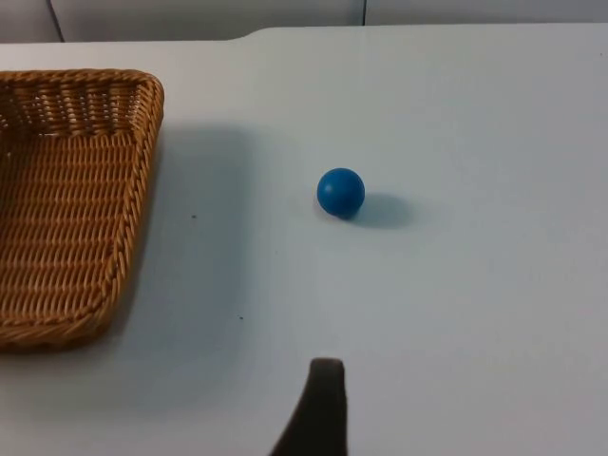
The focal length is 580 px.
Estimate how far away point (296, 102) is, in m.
0.642
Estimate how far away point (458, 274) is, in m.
0.483
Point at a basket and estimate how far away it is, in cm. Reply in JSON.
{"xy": [79, 128], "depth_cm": 57.7}
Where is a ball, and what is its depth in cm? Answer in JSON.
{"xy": [340, 189], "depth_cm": 49.6}
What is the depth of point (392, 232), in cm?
51.5
